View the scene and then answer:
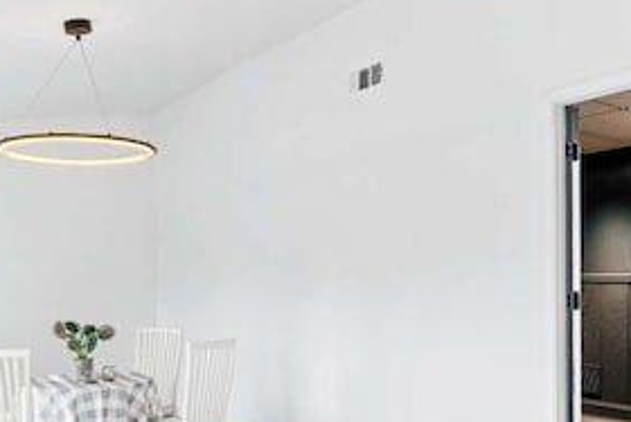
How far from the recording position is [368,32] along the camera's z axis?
5373 mm

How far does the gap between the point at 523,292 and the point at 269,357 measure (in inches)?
109

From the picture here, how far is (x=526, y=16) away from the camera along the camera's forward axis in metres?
4.25

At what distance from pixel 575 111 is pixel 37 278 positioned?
5585mm

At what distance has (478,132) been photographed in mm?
4469

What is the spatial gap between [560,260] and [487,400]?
86 centimetres

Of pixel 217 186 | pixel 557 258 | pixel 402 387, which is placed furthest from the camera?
pixel 217 186

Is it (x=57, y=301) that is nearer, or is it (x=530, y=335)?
(x=530, y=335)

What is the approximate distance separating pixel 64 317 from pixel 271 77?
338 cm

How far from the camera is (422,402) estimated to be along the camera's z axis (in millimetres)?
4704

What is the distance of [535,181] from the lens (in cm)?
410

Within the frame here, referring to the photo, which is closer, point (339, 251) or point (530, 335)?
point (530, 335)

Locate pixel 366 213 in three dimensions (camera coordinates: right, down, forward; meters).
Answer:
(0.33, 0.03, 5.29)

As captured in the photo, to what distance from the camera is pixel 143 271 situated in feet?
27.5

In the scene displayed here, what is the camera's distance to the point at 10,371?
4.13 m

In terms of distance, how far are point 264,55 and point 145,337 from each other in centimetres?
238

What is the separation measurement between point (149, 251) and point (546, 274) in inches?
208

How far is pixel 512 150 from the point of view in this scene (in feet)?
13.9

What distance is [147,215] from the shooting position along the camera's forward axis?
333 inches

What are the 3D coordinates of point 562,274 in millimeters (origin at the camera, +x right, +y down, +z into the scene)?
(1236, 320, 4008)

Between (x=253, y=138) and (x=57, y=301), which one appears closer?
(x=253, y=138)

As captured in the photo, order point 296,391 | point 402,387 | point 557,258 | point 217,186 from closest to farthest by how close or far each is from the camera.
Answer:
point 557,258
point 402,387
point 296,391
point 217,186

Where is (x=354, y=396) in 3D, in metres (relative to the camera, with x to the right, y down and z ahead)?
(0.27, 1.24, 5.31)
